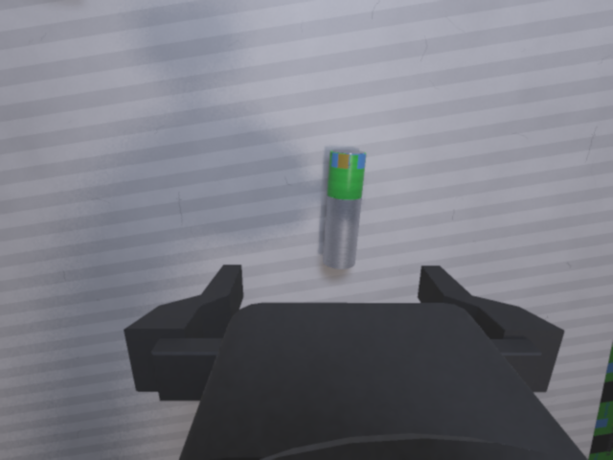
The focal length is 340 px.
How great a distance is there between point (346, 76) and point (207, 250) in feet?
0.447

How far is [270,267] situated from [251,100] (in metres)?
0.106

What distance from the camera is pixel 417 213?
22.0cm

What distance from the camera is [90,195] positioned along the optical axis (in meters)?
0.205

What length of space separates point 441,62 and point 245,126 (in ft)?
0.380

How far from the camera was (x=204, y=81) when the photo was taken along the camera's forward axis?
0.187m

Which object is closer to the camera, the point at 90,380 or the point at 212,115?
the point at 212,115

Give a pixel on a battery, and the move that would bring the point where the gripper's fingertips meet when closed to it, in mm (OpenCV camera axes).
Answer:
(343, 207), offset (12, -33, 64)

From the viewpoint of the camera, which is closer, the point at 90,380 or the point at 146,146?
the point at 146,146

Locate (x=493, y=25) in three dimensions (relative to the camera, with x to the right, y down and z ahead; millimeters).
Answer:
(102, -112, 185)

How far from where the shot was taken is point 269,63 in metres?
0.185

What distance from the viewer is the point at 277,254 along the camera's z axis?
0.225 metres

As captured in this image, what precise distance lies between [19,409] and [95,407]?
2.20 inches

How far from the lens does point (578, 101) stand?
20.1cm

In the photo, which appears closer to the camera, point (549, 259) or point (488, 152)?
point (488, 152)

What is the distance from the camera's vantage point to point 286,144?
0.201m

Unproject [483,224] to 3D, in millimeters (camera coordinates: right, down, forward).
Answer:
(118, -4, 225)

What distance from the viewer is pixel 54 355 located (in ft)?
0.797
